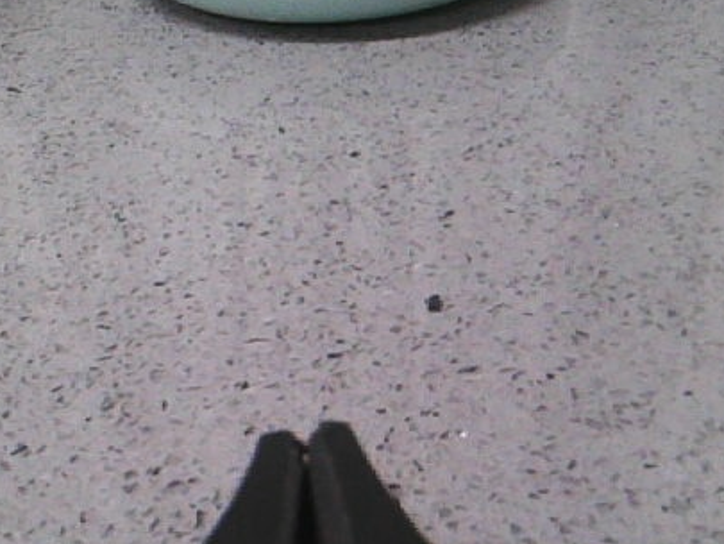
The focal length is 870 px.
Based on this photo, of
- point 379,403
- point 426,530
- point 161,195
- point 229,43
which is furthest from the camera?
point 229,43

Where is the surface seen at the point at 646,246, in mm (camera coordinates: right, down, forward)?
(68, -6, 215)

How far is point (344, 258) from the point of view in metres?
0.216

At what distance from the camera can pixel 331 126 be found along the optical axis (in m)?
0.266

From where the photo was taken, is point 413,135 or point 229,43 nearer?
point 413,135

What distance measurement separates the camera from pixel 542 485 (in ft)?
0.533

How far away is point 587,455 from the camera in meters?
0.168

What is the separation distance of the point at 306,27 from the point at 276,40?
1.4 cm

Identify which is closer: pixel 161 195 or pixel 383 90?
pixel 161 195

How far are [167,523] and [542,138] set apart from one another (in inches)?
6.09

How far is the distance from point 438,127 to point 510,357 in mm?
97

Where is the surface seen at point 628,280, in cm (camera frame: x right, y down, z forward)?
(6.1, 0.2, 20.6)

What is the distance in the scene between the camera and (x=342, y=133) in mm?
262

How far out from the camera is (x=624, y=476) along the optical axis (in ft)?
0.538

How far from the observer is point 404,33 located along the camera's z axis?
0.315m

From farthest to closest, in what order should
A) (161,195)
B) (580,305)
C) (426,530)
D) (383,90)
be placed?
(383,90)
(161,195)
(580,305)
(426,530)

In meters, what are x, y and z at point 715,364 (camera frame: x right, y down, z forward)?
(0.072, 0.019, 0.185)

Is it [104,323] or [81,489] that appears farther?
[104,323]

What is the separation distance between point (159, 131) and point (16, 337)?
9.3 centimetres

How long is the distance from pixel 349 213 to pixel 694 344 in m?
0.089

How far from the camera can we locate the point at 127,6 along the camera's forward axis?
0.348 meters

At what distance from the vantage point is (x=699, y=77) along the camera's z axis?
0.911 feet
